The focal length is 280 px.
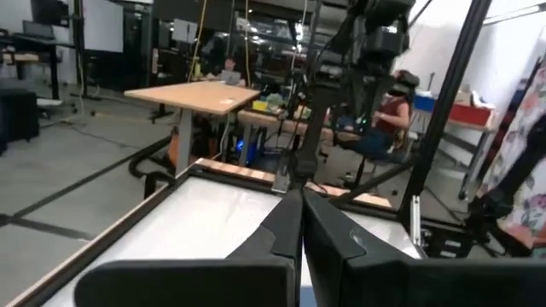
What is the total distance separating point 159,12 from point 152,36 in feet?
1.319

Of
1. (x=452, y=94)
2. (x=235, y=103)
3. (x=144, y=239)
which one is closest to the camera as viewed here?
(x=144, y=239)

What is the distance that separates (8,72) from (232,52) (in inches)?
113.62

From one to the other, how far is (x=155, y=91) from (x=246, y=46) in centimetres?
251.4

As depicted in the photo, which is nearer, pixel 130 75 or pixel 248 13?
pixel 248 13

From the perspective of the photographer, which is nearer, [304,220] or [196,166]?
[304,220]

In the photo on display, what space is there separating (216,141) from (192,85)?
30.26 inches

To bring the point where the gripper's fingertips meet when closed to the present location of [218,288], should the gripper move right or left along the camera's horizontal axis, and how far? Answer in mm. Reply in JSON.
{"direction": "left", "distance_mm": 18}

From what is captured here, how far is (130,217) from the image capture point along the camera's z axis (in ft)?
2.128

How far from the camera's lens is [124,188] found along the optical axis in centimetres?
241.1

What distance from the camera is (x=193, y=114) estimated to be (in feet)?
8.001

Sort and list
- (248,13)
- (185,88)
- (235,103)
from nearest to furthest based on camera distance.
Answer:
1. (235,103)
2. (185,88)
3. (248,13)

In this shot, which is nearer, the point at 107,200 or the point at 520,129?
the point at 107,200

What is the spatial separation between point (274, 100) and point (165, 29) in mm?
3141

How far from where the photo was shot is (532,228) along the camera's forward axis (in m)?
2.309

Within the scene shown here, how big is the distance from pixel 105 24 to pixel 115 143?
102.02 inches

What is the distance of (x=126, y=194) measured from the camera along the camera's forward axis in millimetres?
2315

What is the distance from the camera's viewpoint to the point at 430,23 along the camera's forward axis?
4743 millimetres

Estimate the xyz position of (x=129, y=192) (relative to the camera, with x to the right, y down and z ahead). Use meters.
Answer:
(-1.265, 0.314, 2.368)

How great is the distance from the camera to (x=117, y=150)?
315.6 centimetres

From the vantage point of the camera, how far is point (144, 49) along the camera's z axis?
4.962 m

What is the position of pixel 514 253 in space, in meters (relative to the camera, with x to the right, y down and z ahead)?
(2.126, 0.873, 2.435)

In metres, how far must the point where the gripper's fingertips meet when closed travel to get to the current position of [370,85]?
0.449

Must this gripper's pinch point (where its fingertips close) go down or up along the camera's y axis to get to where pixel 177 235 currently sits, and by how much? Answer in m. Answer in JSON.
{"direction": "down", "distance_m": 0.167}

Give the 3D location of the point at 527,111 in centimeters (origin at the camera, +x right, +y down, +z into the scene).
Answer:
(252.3, -44.7, 273.2)

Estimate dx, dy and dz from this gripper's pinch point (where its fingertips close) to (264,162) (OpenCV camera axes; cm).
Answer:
(-14.0, 5.3, 295.0)

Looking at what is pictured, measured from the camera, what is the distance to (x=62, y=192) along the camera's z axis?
7.104 ft
